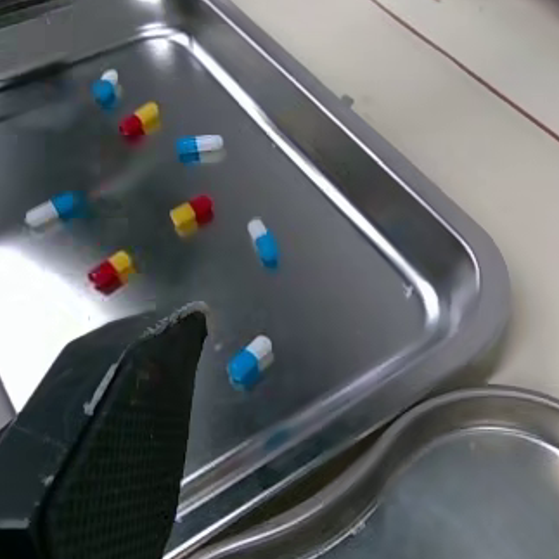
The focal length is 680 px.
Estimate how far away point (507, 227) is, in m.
0.298
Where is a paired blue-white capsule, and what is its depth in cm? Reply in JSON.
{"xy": [251, 360], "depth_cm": 25.0}
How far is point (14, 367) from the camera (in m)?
0.251
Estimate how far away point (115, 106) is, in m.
0.351
